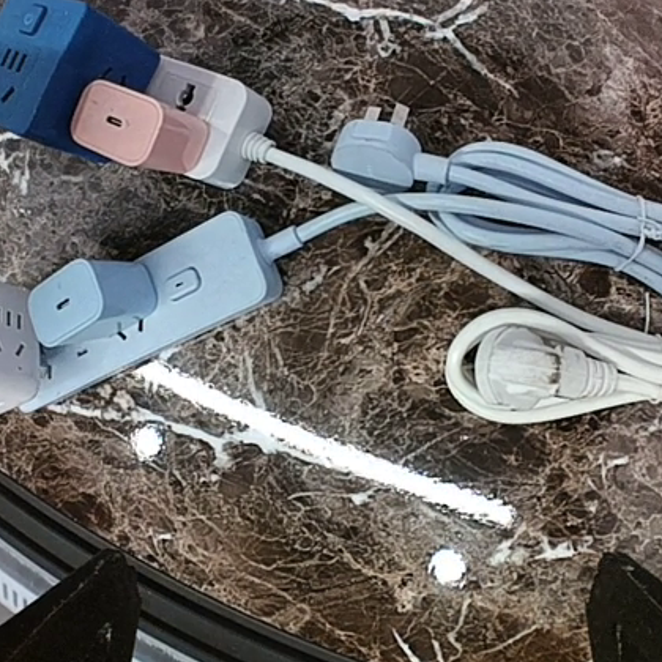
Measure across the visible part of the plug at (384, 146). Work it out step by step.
Physical size ~ 3.2 cm
Opposite edges: (340, 135), (416, 154)
Size in the image = sqrt((416 - 340)**2 + (154 - 135)**2) = 78 px
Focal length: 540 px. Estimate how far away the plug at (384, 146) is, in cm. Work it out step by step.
Depth = focal length * physical size / size in the image = 540 * 3.2 / 78 = 22.2 cm
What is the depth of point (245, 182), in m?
0.255
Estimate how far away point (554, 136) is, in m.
0.227
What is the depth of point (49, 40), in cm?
17.0
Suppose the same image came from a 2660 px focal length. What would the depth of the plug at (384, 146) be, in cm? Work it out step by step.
Depth = focal length * physical size / size in the image = 2660 * 3.2 / 78 = 109.1 cm
